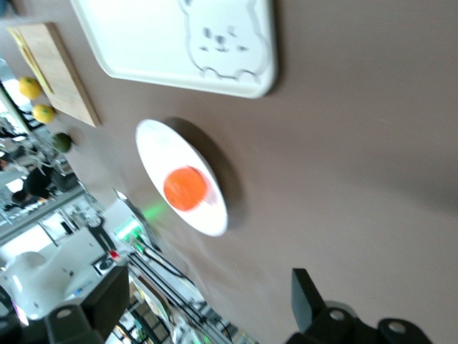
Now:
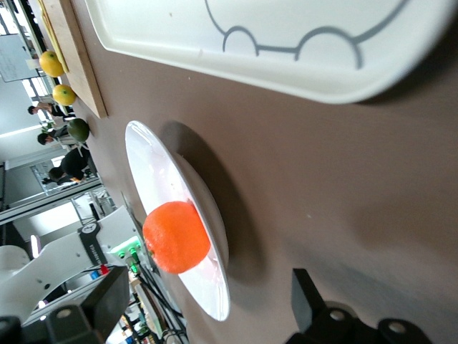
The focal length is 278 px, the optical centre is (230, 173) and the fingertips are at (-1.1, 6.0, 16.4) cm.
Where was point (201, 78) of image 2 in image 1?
[190, 91]
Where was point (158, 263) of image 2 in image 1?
[177, 206]
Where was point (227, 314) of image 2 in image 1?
[224, 228]
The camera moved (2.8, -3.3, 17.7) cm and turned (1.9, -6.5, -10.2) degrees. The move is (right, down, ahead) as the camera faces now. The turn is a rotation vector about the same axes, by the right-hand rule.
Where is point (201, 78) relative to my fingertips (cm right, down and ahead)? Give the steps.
Same point in image 1: (190, 91)
Lens distortion: small
With the camera's turn undone = (190, 91) rotated by (-1.9, 6.5, 10.2) degrees = (236, 99)
Parallax in x = 236 - 201 = 35 px
Pixels from centre = 236 - 230 = 6 px
Depth = (focal length · move right - pixels from centre · move ahead) / parallax = (278 · 2.8 - 6 · 17.7) / 35 = (778.4 - 106.2) / 35 = 672.2 / 35 = 19.2 cm
Right of the camera = (x - centre x) · depth / focal length = (201 - 230) · 19.2 / 278 = -2.0 cm
Down from the camera = (y - centre y) · depth / focal length = (78 - 173) · 19.2 / 278 = -6.6 cm
From the fingertips = (right, down, depth) - fingertips = (-2.0, -6.6, 19.2) - (-1.1, 6.0, 16.4) = (-0.9, -12.6, 2.8) cm
Between the fingers? no
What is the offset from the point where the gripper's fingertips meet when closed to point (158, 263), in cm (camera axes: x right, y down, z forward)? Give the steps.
Same point in image 1: (177, 206)
Lens distortion: small
With the camera's turn undone = (177, 206) rotated by (-1.9, 6.5, 10.2) degrees = (203, 208)
Parallax in y = 208 - 263 = -55 px
Pixels from centre = 208 - 173 = 35 px
Depth = (focal length · move down - pixels from centre · move ahead) / parallax = (278 · (-3.3) - 35 · 17.7) / (-55) = (-917.4 - 619.5) / (-55) = -1536.9 / (-55) = 27.9 cm
Right of the camera = (x - centre x) · depth / focal length = (158 - 230) · 27.9 / 278 = -7.2 cm
Down from the camera = (y - centre y) · depth / focal length = (263 - 173) · 27.9 / 278 = 9.0 cm
From the fingertips = (right, down, depth) - fingertips = (-7.2, 9.0, 27.9) - (-1.1, 6.0, 16.4) = (-6.1, 3.0, 11.5) cm
Between the fingers? no
